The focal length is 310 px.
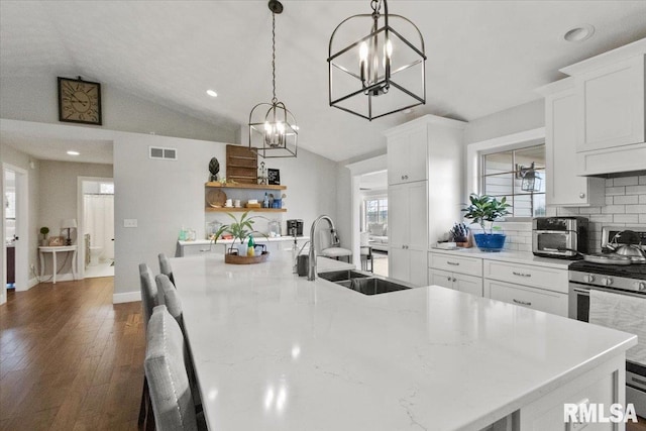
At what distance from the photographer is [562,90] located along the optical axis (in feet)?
8.50

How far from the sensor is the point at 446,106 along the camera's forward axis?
11.8ft

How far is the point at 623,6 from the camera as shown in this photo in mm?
2021

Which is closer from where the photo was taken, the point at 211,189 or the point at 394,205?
the point at 394,205

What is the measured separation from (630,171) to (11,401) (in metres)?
4.69

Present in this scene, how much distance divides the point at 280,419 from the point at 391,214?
11.9ft

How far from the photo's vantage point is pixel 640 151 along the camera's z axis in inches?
83.2

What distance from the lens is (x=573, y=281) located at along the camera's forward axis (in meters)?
2.28

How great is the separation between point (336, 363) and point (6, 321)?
16.5ft

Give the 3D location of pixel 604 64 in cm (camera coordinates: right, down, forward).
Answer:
(202, -109, 225)

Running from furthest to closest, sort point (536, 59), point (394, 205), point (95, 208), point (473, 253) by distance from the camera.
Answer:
1. point (95, 208)
2. point (394, 205)
3. point (473, 253)
4. point (536, 59)

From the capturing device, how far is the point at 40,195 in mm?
6043

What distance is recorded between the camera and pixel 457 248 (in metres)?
3.42

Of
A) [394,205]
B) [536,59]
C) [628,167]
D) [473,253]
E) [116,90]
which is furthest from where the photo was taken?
[116,90]

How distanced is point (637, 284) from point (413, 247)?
2003 mm

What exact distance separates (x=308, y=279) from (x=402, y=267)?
2248 mm

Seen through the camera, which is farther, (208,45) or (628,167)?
(208,45)

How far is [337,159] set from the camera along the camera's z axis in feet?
20.9

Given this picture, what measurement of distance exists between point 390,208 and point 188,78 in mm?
3334

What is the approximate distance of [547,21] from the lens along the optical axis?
2.23 metres

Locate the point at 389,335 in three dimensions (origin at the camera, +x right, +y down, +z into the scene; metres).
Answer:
(0.22, 0.41, 1.06)

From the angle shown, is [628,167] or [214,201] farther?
[214,201]

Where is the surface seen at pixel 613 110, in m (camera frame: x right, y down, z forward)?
(2.07, -0.75, 2.23)
